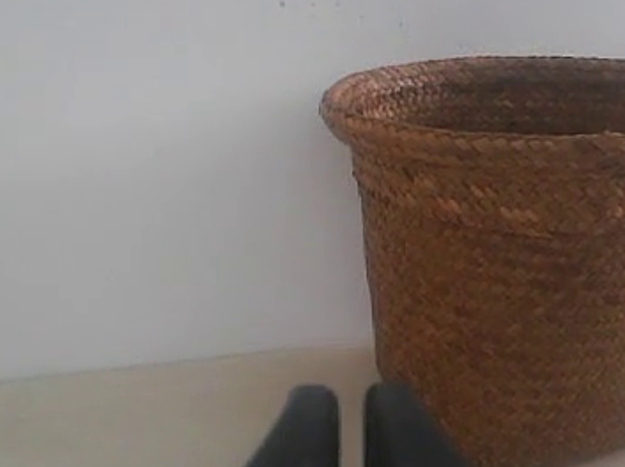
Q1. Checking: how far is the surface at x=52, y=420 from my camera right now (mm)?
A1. 623 mm

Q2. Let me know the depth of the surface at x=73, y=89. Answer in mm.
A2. 619 mm

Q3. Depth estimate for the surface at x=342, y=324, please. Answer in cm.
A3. 72 cm

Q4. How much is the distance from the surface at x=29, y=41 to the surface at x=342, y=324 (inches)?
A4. 13 in

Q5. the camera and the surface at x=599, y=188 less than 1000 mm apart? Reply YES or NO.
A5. YES

